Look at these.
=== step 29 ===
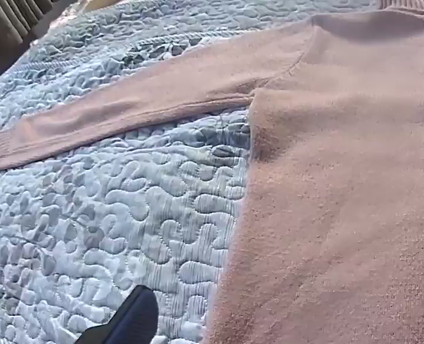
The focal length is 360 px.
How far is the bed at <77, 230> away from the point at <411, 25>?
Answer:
roughly 48cm
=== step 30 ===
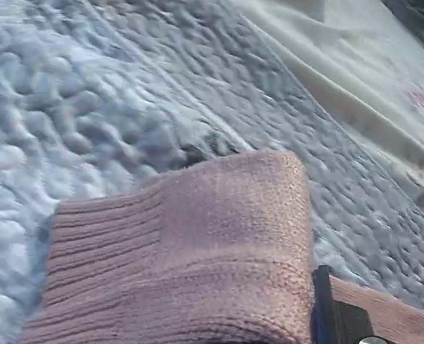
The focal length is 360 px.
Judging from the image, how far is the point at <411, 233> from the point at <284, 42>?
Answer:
roughly 29cm
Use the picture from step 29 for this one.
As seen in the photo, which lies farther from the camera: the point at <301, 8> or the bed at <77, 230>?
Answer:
the point at <301, 8>
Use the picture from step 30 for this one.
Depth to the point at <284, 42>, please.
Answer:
roughly 44cm
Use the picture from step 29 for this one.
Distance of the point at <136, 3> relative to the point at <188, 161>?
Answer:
roughly 49cm
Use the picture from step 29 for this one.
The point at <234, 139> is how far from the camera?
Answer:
roughly 37cm
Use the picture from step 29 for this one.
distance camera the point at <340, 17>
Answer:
roughly 45cm
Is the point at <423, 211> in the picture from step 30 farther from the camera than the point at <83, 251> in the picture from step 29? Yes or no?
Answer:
yes
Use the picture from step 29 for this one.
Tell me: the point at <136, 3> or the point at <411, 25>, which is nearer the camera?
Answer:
the point at <411, 25>
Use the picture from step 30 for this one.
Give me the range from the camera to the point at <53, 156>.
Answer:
roughly 21cm
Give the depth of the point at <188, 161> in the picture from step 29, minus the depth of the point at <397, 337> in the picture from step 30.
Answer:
10cm
